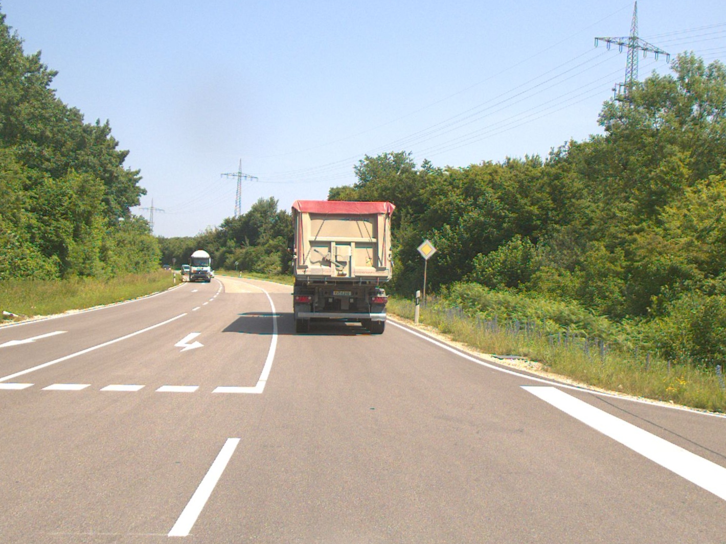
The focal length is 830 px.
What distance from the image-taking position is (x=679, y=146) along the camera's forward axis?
3450 centimetres

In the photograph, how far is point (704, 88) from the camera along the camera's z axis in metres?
33.6

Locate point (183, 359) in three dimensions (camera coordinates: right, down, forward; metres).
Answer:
(-3.29, 1.54, 15.08)

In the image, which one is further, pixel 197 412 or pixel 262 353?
pixel 262 353

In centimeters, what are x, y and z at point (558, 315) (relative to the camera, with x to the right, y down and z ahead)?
(539, 114, 2276)

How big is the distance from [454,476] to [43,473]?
327 centimetres

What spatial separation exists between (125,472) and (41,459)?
92 centimetres

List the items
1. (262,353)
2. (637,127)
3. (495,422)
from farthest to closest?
(637,127) > (262,353) > (495,422)

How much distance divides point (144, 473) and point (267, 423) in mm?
2441

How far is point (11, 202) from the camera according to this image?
4073cm

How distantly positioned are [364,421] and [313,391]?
8.23 ft

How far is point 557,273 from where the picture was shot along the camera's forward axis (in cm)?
2924

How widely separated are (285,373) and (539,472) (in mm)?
7227

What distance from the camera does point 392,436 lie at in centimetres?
824

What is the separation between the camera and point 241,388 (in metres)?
11.4

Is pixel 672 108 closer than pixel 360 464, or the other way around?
pixel 360 464

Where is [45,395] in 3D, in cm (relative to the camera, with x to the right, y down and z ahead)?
(-404, 150, 1047)

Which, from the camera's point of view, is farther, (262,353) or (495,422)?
(262,353)

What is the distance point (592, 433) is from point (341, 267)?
12.7m

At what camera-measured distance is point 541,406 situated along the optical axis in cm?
1035

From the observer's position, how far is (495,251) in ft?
160

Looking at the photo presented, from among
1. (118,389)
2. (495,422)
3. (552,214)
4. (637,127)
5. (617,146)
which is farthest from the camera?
(552,214)

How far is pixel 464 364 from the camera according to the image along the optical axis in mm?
15266
